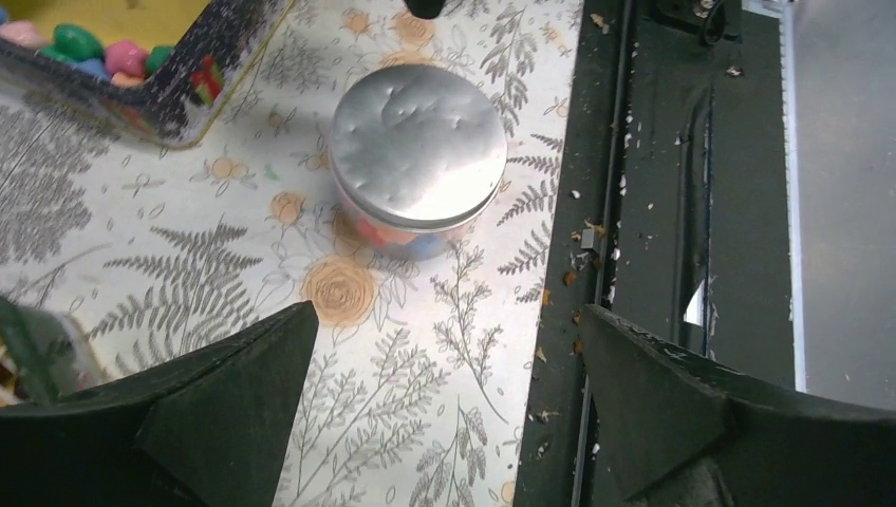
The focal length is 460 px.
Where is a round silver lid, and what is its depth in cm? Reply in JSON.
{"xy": [418, 143], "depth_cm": 21.0}
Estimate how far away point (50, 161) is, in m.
0.245
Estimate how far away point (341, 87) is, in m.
0.285
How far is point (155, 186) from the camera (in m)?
0.250
